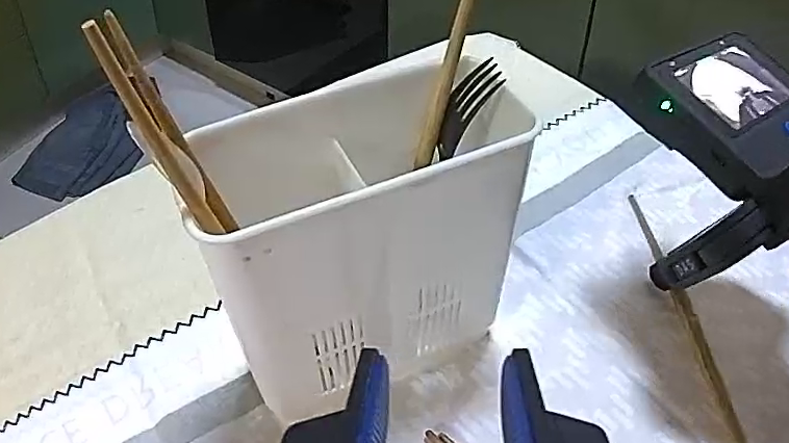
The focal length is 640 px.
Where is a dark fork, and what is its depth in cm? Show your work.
Pixel: (479, 83)
Endpoints: (437, 143), (495, 63)
Size in pixels = √((495 - 437)² + (143 - 63)²) = 99 px
Physical size ≈ 4.7 cm
Distance from the camera = focal length · physical size / size in pixels = 640 · 4.7 / 99 = 30.4 cm
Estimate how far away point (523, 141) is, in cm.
25.0
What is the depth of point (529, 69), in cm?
56.9
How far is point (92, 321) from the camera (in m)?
0.36
